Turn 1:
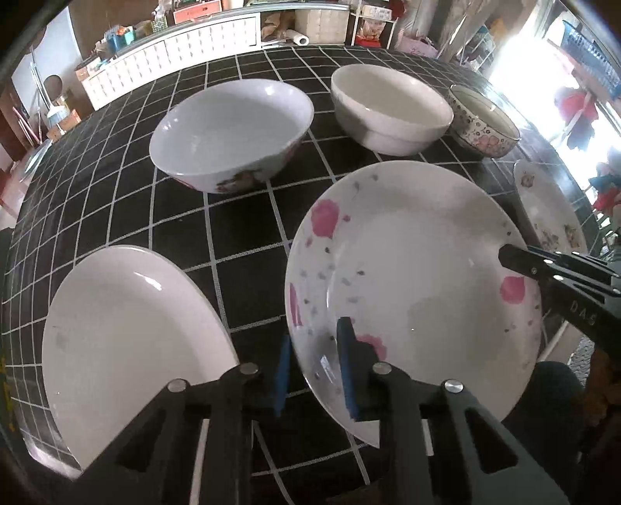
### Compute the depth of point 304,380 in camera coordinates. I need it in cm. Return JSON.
{"result_cm": 12.8}

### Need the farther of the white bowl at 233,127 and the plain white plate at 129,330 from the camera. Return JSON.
{"result": "white bowl"}

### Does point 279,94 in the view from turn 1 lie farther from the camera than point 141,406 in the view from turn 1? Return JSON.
{"result": true}

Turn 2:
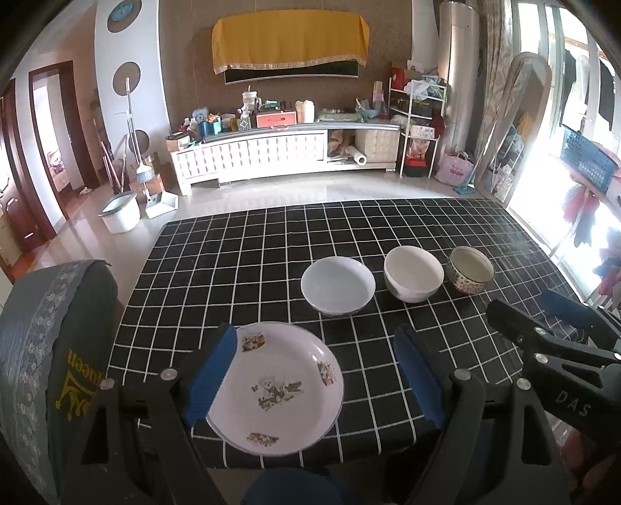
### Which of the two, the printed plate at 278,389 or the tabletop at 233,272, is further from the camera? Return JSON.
{"result": "tabletop"}

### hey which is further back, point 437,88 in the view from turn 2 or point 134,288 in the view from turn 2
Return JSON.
{"result": "point 437,88 in the view from turn 2"}

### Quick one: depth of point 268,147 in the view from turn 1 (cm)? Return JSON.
{"result_cm": 17.0}

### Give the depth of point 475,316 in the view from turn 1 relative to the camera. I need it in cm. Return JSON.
{"result_cm": 14.4}

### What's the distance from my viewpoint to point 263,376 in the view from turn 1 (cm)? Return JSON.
{"result_cm": 7.5}

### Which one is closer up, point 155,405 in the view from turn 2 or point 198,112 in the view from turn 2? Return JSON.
{"result": "point 155,405 in the view from turn 2"}

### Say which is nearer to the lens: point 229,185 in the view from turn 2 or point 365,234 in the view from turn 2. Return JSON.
{"result": "point 365,234 in the view from turn 2"}

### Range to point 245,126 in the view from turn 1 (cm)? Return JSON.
{"result_cm": 17.0}

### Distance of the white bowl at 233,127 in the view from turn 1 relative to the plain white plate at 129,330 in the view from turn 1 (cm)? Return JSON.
{"result_cm": 17.2}

